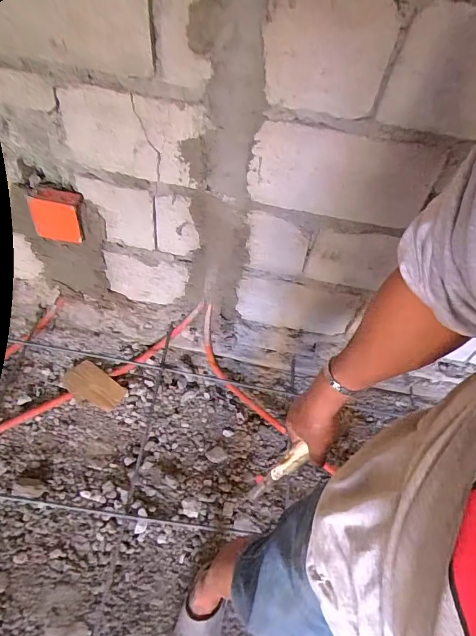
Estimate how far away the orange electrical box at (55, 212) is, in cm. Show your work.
Endpoints: (54, 187), (54, 241)
Real size ≈ 14.5 cm
Size in the image = 241 - 187 = 54 px
Focal length ≈ 400 px
Distance from the camera = focal length * real size / size in the image = 400 * 14.5 / 54 = 107.4 cm
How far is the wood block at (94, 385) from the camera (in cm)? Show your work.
Endpoints: (69, 369), (116, 406)
Real size ≈ 18.0 cm
Size in the image = sqrt((116 - 69)^2 + (406 - 369)^2) = 60 px
Distance from the camera = focal length * real size / size in the image = 400 * 18.0 / 60 = 120.0 cm
